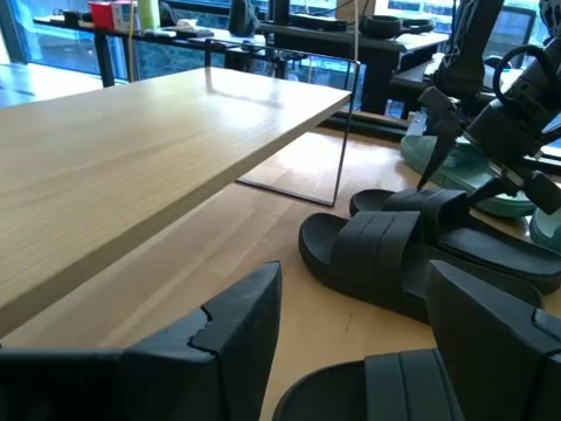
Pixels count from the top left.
How far back from the lens is the surface at 125,201?
(1) 0.339 m (2) 0.192 m
(2) 0.192 m
What's the front-to-back distance from the surface at 353,364 to the surface at 359,342, relative to the camera?
(1) 0.028 m (2) 0.049 m (3) 0.017 m
(2) 0.049 m
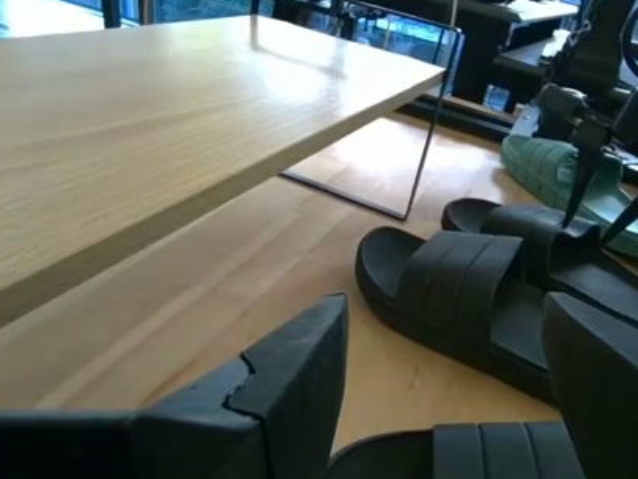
How far back from the lens is the surface at 129,356?
(1) 0.317 m (2) 0.175 m (3) 0.573 m (4) 0.097 m
(1) 0.317 m
What's the front-to-back distance from the surface at 213,389 to the surface at 139,361, relative to the camera?
(1) 0.246 m (2) 0.146 m
(1) 0.246 m
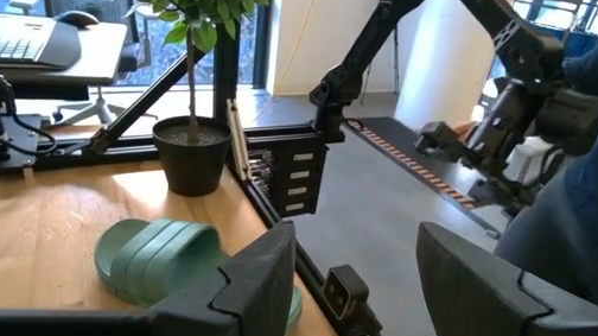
How far back from the lens is the surface at 488,270?
(1) 0.104 m (2) 0.071 m
(2) 0.071 m
What's the front-to-back distance from the surface at 409,240 to the surface at 297,39, relative to the camera?
(1) 1.185 m (2) 0.424 m (3) 0.708 m
(1) 1.185 m
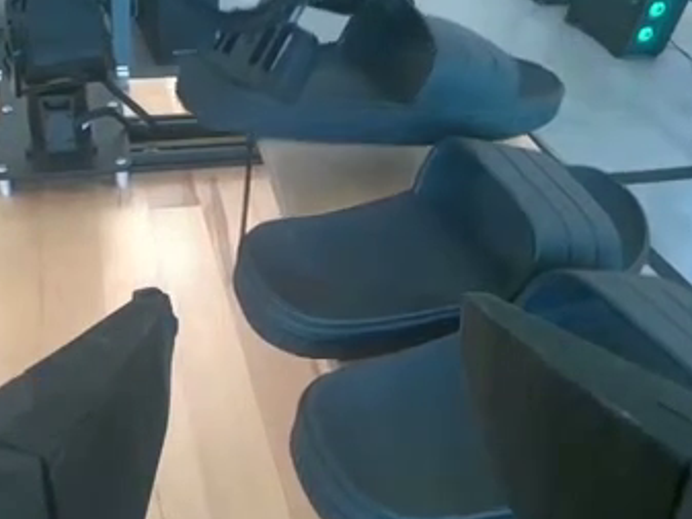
How far back from the lens is the surface at 668,83?
(1) 1.026 m (2) 3.088 m (3) 1.482 m (4) 2.139 m
(2) 3.088 m
What's the front-to-back distance from the surface at 690,374 to the surface at 399,48, relative to the camera?
(1) 0.259 m (2) 0.094 m (3) 0.156 m
(2) 0.094 m
